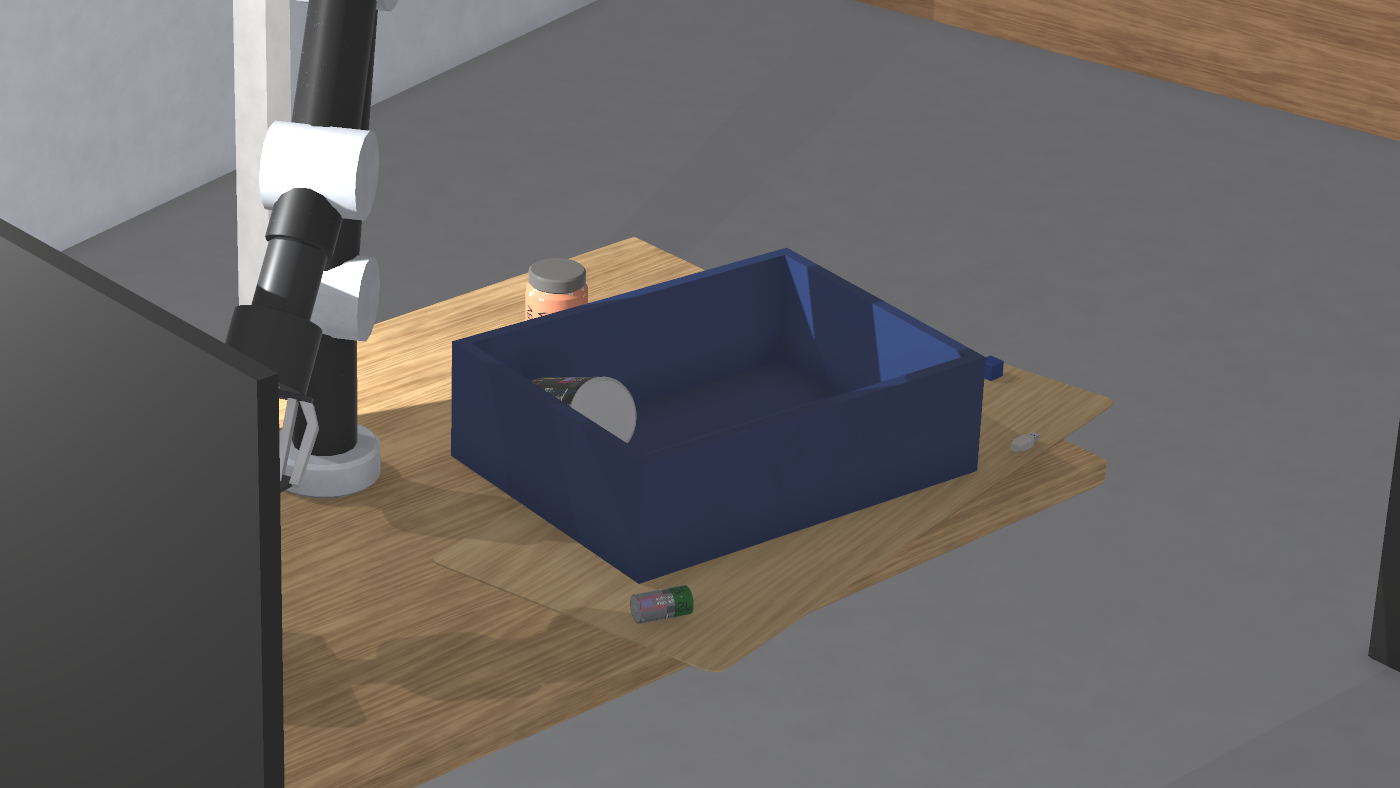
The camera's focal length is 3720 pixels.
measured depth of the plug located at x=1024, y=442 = 12 feet.
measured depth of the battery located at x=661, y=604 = 11 feet.
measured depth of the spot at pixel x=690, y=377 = 12 feet.
